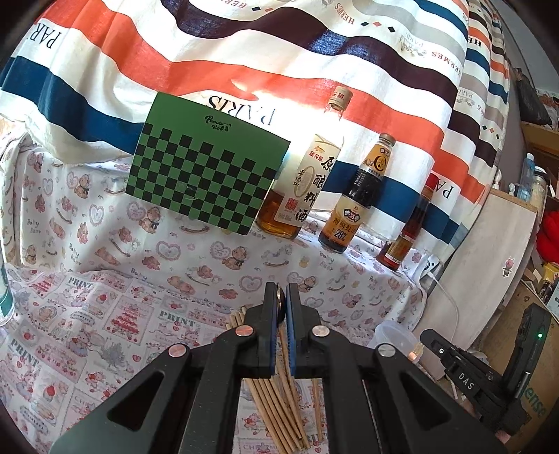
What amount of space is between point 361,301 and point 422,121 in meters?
0.383

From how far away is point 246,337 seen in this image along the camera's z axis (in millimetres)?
74

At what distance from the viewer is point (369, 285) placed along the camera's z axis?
1.290ft

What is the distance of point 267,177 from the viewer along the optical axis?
0.246m

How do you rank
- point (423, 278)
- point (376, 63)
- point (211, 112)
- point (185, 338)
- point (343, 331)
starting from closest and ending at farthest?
point (211, 112) < point (185, 338) < point (376, 63) < point (343, 331) < point (423, 278)

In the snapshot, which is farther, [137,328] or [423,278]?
[423,278]

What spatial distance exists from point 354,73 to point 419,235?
38.6 centimetres

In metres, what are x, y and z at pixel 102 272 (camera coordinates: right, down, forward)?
(-0.278, 0.062, 0.251)

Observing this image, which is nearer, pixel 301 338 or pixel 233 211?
pixel 301 338

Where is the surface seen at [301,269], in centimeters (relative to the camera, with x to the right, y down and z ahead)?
(3.7, 5.8, 33.9)

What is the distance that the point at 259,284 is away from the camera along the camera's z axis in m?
0.328

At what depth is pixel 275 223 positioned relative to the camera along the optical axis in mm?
317

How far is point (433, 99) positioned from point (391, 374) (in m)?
0.448

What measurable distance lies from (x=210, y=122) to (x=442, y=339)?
1.159 ft

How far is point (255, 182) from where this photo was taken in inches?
9.70

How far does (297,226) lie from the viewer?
33.5 centimetres

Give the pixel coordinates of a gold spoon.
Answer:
(280,302)

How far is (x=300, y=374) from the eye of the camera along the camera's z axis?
66 millimetres
